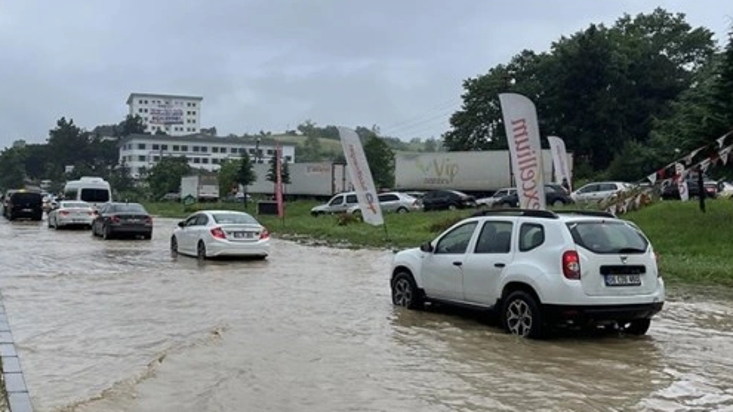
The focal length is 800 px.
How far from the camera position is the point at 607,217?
34.3 ft

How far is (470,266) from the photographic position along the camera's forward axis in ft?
36.2

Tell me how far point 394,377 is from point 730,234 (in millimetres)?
20036

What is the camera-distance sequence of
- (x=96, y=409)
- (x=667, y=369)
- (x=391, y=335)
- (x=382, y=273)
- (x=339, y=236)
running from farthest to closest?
1. (x=339, y=236)
2. (x=382, y=273)
3. (x=391, y=335)
4. (x=667, y=369)
5. (x=96, y=409)

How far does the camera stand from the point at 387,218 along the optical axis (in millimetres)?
42568

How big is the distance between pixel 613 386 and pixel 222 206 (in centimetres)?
6407

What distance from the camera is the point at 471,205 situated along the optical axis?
4698 cm

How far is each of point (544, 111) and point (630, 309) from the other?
6828 centimetres

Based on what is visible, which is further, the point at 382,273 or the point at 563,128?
the point at 563,128

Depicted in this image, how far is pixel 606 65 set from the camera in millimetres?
71939

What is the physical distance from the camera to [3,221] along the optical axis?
4474 cm

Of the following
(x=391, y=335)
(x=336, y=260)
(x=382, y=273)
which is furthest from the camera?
(x=336, y=260)

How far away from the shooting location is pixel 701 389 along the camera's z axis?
7800mm

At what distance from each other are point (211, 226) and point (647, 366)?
14.1m

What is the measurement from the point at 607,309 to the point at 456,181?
142 ft

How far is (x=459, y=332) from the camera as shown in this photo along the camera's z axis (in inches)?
415

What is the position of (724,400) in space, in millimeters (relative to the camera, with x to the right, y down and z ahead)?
(3200, 1746, 7359)

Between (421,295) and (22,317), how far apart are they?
19.3 ft

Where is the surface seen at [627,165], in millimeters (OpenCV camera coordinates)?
(20838, -3262, 65515)

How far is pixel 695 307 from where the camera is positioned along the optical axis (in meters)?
13.8

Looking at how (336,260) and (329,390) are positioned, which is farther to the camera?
(336,260)

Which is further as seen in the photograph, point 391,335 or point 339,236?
point 339,236

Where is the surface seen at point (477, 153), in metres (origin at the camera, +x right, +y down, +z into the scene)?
(7.16, -3.41, 52.30)
